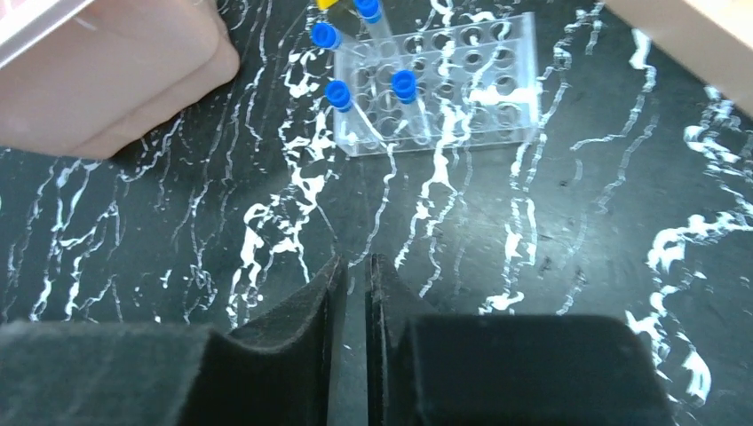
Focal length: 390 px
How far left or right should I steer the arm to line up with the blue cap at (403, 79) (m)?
For the blue cap at (403, 79): 0.024 m right.
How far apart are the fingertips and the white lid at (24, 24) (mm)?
That's about 211 mm.
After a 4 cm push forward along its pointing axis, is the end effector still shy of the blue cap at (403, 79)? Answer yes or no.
Yes
